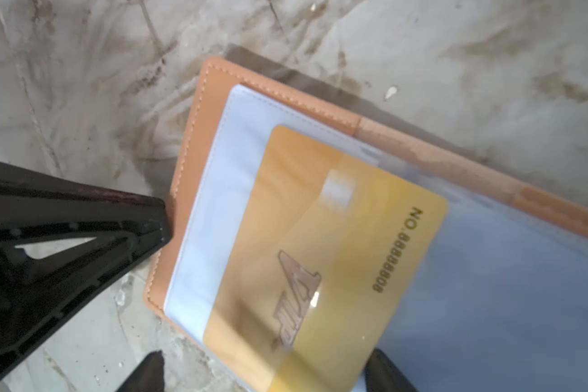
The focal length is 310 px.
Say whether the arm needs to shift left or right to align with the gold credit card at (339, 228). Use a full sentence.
The side of the gripper that the gold credit card at (339, 228) is on is the right.
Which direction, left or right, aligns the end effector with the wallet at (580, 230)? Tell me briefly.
The wallet at (580, 230) is positioned to the gripper's right.
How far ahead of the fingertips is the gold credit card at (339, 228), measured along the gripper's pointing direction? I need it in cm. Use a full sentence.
The axial distance from the jaws to the gold credit card at (339, 228) is 1.3cm.
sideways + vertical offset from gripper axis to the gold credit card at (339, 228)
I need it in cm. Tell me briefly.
The gripper should go 2.1cm right and 4.0cm up.
